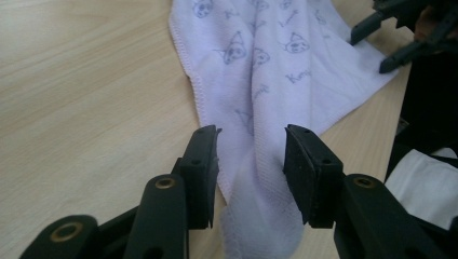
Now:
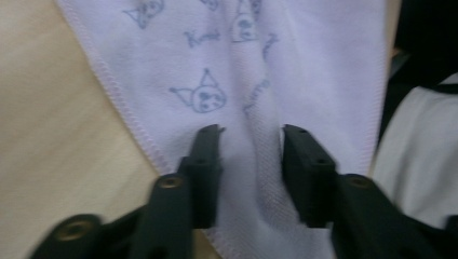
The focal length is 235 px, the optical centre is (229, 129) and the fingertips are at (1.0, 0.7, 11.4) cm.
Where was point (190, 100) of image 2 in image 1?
[247, 122]
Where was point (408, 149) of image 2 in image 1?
[405, 197]
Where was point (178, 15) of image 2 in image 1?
[251, 60]
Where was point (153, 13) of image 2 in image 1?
[238, 56]
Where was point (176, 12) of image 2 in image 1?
[250, 57]
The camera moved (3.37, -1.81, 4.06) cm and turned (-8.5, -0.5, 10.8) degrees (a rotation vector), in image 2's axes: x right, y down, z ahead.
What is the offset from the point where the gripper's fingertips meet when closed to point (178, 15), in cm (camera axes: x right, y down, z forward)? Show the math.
Match in image 1: (251, 60)
Lens distortion: small
Without the rotation = (251, 60) rotated by (8.5, 0.5, -10.8) degrees = (237, 17)
Parallax in x = 237 − 178 = 59 px
Pixels from centre = 237 − 229 = 8 px
Depth = (focal length × move right − pixels from centre × move ahead) ÷ parallax = (235 × 3.37 − 8 × 4.06) ÷ 59 = (791.95 − 32.48) ÷ 59 = 759.47 ÷ 59 = 12.9 cm
Right of the camera = (x − centre x) × depth ÷ focal length = (178 − 229) × 12.9 ÷ 235 = -2.8 cm
Down from the camera = (y − centre y) × depth ÷ focal length = (15 − 129) × 12.9 ÷ 235 = -6.3 cm
From the fingertips = (right, down, depth) − fingertips = (-2.8, -6.3, 12.9) − (1.0, 0.7, 11.4) = (-3.8, -7.0, 1.5) cm
Between the fingers? no
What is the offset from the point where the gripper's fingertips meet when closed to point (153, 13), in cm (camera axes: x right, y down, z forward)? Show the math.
Match in image 1: (238, 56)
Lens distortion: small
Without the rotation = (238, 56) rotated by (8.5, 0.5, -10.8) degrees = (223, 15)
Parallax in x = 223 − 153 = 70 px
Pixels from centre = 223 − 229 = -6 px
Depth = (focal length × move right − pixels from centre × move ahead) ÷ parallax = (235 × 3.37 − (-6) × 4.06) ÷ 70 = (791.95 − (-24.36)) ÷ 70 = 816.31 ÷ 70 = 11.7 cm
Right of the camera = (x − centre x) × depth ÷ focal length = (153 − 229) × 11.7 ÷ 235 = -3.8 cm
Down from the camera = (y − centre y) × depth ÷ focal length = (13 − 129) × 11.7 ÷ 235 = -5.8 cm
From the fingertips = (right, down, depth) − fingertips = (-3.8, -5.8, 11.7) − (1.0, 0.7, 11.4) = (-4.8, -6.5, 0.3) cm
Between the fingers? no
